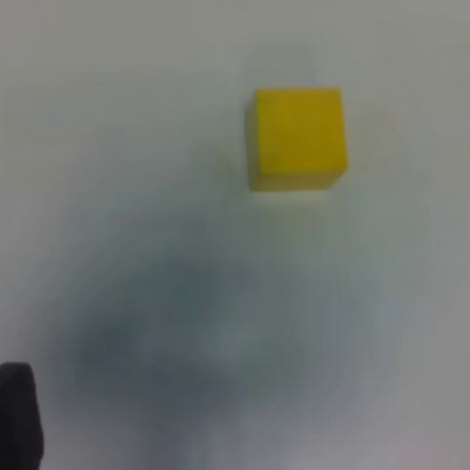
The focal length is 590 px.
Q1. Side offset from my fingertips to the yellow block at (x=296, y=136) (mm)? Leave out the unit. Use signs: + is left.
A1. -15

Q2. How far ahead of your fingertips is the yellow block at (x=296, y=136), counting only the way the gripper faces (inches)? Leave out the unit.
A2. 5.7

